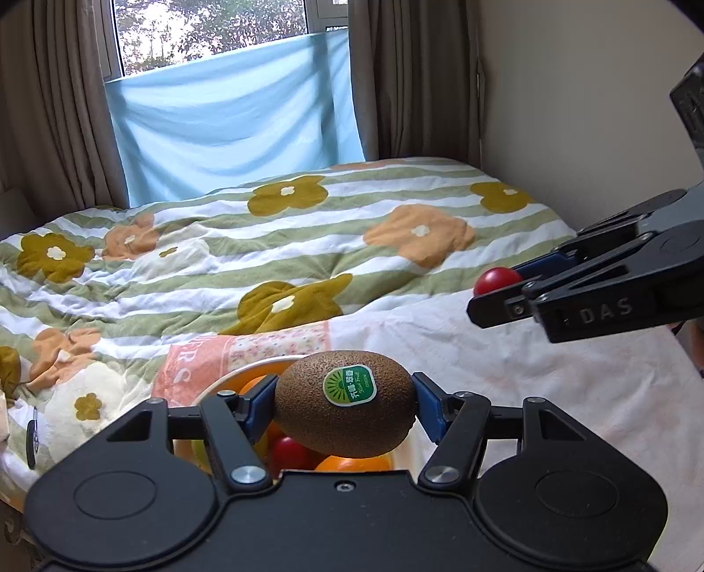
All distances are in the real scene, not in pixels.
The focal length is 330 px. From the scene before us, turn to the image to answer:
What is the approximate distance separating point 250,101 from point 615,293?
1493 mm

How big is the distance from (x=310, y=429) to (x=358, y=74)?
4.543 ft

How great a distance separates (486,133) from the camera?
3.993ft

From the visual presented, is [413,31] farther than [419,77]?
No

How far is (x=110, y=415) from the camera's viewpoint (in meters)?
0.48

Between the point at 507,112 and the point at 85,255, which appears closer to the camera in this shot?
the point at 85,255

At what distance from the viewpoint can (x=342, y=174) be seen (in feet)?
3.55

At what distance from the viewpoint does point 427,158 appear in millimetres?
1263

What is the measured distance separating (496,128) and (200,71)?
128.0 cm

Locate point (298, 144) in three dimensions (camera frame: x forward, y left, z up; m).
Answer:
(1.360, 0.210, 0.738)

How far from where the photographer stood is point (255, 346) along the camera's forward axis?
0.34m

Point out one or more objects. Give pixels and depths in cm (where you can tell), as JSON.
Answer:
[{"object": "white cloth", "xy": [505, 365], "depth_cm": 29.2}, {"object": "cream fruit bowl", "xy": [229, 378], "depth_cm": 27.2}, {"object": "small red fruit", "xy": [288, 453], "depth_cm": 21.7}, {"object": "brown kiwi", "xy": [346, 409], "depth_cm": 12.2}, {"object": "tomato", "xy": [497, 281]}]

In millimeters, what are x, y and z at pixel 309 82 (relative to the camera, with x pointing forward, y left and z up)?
(1191, 156, 977)

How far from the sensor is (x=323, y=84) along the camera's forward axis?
3.975 ft

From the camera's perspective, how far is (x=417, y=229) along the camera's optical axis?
822 mm

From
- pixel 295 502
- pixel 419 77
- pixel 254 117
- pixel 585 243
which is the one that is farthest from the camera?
pixel 254 117

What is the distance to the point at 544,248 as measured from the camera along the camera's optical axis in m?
0.69

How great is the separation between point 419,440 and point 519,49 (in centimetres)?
133.3
